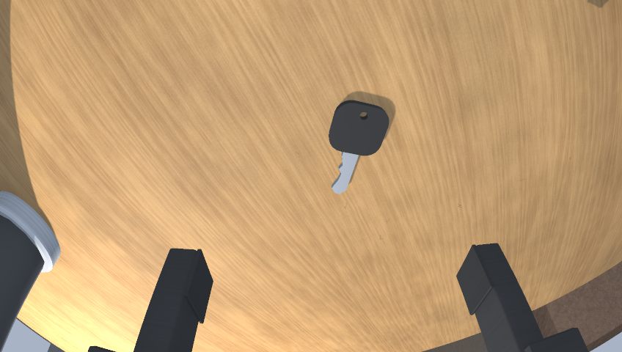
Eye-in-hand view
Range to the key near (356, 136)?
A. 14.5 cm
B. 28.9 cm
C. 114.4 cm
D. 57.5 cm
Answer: A
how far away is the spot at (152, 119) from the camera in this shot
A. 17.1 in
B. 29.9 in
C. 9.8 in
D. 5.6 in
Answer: D
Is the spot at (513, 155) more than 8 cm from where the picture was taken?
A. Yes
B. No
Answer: A
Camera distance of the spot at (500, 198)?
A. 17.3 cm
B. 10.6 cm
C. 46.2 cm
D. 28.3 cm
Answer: A
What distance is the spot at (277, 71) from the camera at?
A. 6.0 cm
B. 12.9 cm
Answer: B
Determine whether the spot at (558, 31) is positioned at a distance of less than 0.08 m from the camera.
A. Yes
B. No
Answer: B
